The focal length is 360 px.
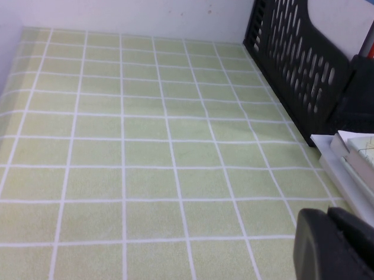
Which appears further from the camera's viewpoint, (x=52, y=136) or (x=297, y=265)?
(x=52, y=136)

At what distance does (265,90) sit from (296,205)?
207mm

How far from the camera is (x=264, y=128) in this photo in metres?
0.427

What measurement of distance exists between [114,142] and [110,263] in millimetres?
135

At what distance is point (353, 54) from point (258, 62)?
0.201m

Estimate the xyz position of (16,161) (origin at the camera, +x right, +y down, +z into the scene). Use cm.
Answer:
(-15.0, 1.9, 32.2)

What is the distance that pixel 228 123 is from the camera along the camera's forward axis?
1.382 feet

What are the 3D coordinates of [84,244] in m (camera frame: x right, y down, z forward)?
(-0.076, 0.078, 0.268)

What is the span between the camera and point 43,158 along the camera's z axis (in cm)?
32.9

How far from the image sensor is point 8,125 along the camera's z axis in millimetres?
356

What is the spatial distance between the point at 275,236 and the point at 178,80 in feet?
0.830

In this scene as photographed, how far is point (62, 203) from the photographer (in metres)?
0.294

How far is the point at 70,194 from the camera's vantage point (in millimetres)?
302

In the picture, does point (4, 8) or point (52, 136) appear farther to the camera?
point (4, 8)

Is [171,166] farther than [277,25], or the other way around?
[277,25]

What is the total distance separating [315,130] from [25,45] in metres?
0.388

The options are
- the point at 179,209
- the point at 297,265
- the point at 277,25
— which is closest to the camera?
the point at 297,265

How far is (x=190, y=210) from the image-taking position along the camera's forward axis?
1.017 ft

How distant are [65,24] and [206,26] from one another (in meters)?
0.218

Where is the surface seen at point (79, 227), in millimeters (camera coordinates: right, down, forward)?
(-83, 68, 279)

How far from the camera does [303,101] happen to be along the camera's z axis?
17.00 inches

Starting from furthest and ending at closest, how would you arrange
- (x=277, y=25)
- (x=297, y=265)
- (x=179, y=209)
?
(x=277, y=25), (x=179, y=209), (x=297, y=265)

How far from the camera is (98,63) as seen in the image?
1.574 ft
